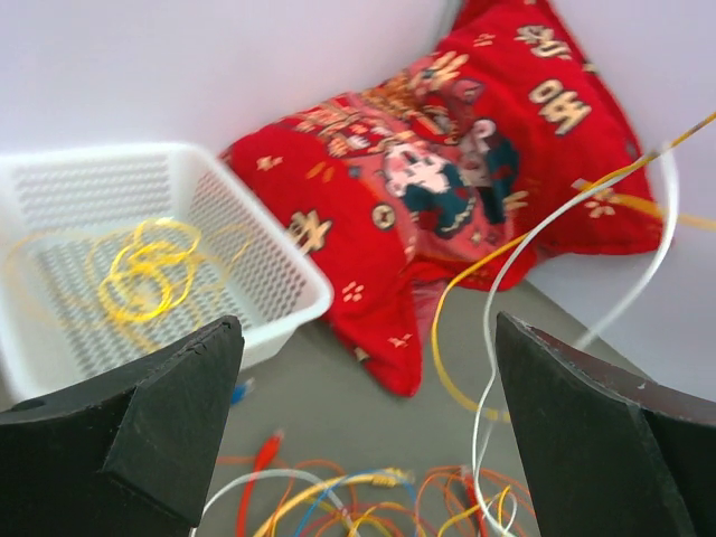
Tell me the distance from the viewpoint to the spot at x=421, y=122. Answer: 657 millimetres
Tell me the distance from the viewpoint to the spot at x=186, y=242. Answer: 583 millimetres
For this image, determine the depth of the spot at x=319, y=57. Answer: 673 millimetres
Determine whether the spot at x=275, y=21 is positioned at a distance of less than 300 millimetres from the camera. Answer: no
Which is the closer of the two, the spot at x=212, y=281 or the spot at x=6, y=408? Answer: the spot at x=6, y=408
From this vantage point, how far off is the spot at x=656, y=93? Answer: 600 millimetres
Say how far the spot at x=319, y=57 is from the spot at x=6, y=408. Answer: 590 millimetres
